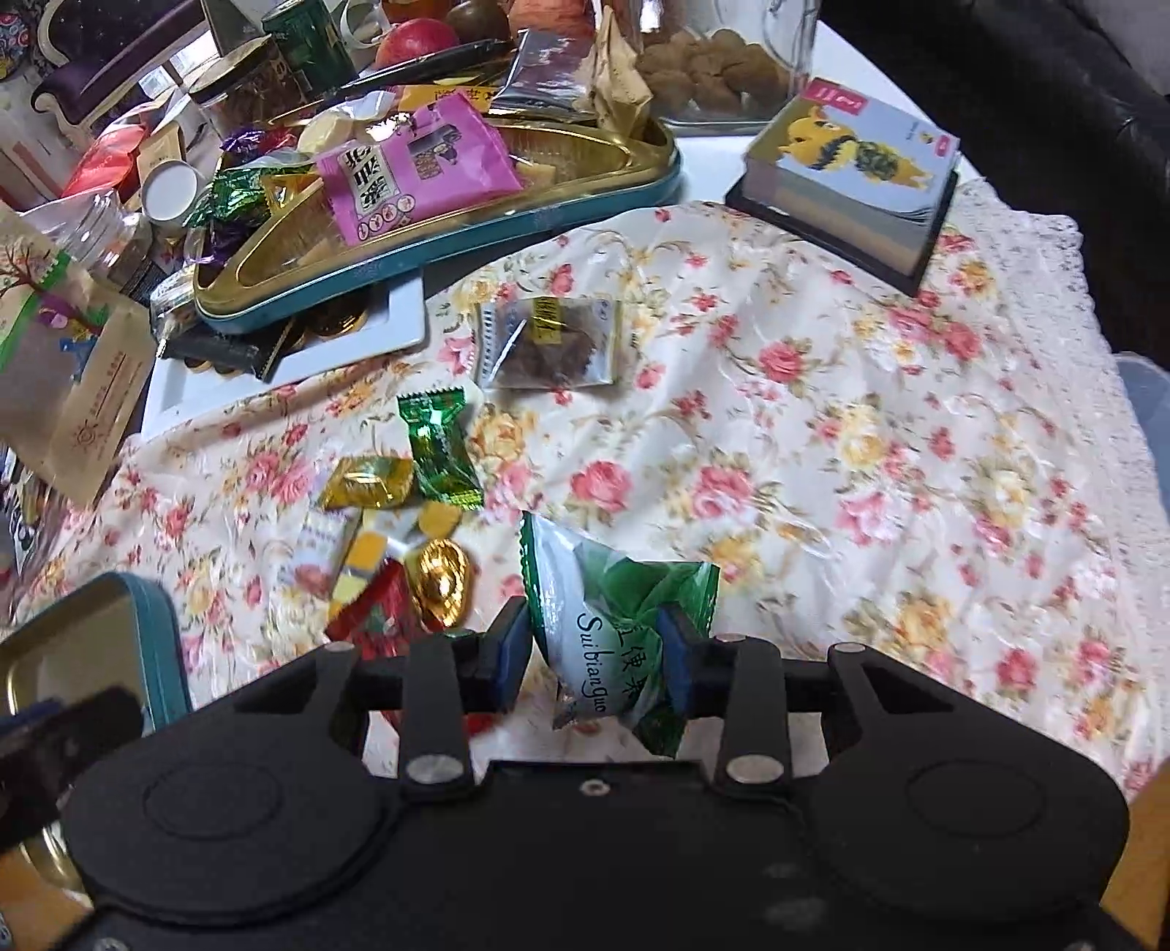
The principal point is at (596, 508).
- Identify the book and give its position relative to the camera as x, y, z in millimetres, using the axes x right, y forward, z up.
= 143, 241, 167
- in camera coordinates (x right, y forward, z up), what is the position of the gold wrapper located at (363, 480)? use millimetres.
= -107, 232, 0
